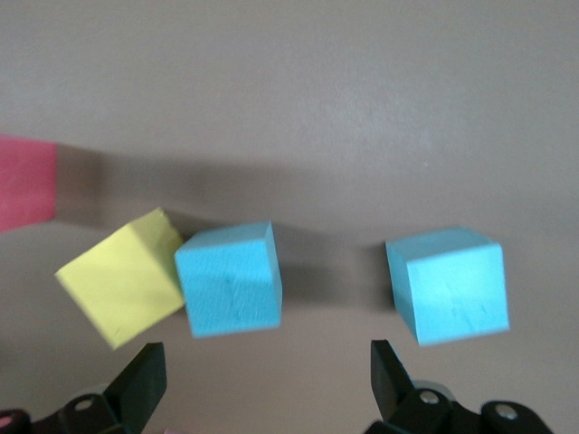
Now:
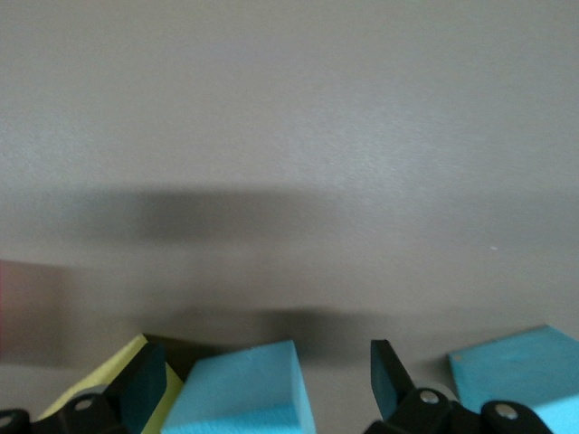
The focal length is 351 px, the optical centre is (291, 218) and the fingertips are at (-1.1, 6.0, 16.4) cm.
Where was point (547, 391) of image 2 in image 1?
[447, 247]
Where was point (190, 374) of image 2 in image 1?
[193, 236]
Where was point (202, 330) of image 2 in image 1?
[205, 208]
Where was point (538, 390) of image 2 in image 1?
[441, 248]
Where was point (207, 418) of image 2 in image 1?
[206, 246]
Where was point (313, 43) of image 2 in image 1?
out of view
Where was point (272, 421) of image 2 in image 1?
[249, 255]
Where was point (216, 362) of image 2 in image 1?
[213, 230]
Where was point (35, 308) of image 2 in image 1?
[81, 183]
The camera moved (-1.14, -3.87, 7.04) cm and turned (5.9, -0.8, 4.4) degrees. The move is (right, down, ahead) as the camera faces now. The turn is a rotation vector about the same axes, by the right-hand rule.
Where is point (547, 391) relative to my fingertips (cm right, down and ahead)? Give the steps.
Match in image 1: (447, 247)
Lens distortion: small
Corrected for the turn = (447, 247) rotated by (-5.9, 0.8, -4.4) degrees = (458, 272)
Parallax in y = 272 - 391 = -119 px
Pixels from centre = 272 - 218 = 54 px
Depth = (focal length · move down - pixels from centre · move ahead) / parallax = (351 · (-3.87) - 54 · 7.04) / (-119) = (-1358.37 - 380.16) / (-119) = -1738.53 / (-119) = 14.6 cm
Right of the camera ≈ 10.8 cm
Down from the camera ≈ 7.3 cm
Offset = (right, down, depth) - fingertips = (10.8, 7.3, 14.6) - (-1.1, 6.0, 16.4) = (11.9, 1.3, -1.8) cm
If I closed now, would that point be between the fingertips? no
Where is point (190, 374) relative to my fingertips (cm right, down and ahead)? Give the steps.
Match in image 1: (193, 236)
Lens distortion: small
Corrected for the turn = (193, 236) rotated by (-5.9, 0.8, -4.4) degrees = (200, 280)
Parallax in y = 280 - 374 = -94 px
Pixels from centre = 280 - 218 = 62 px
Depth = (focal length · move down - pixels from centre · move ahead) / parallax = (351 · (-3.87) - 62 · 7.04) / (-94) = (-1358.37 - 436.48) / (-94) = -1794.85 / (-94) = 19.1 cm
Right of the camera ≈ -5.6 cm
Down from the camera ≈ 8.6 cm
Offset = (right, down, depth) - fingertips = (-5.6, 8.6, 19.1) - (-1.1, 6.0, 16.4) = (-4.5, 2.6, 2.7) cm
If I closed now, would that point be between the fingertips? no
